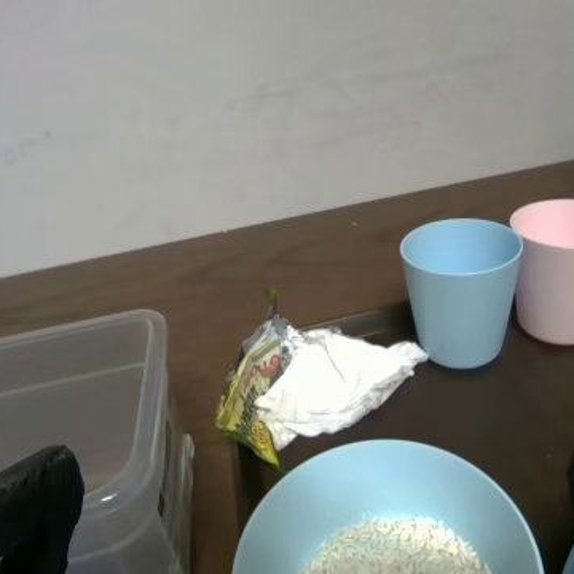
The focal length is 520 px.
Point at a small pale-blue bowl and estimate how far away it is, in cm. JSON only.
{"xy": [393, 479], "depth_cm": 24.7}
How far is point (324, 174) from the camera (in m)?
0.61
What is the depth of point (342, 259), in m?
0.52
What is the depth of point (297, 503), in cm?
23.7
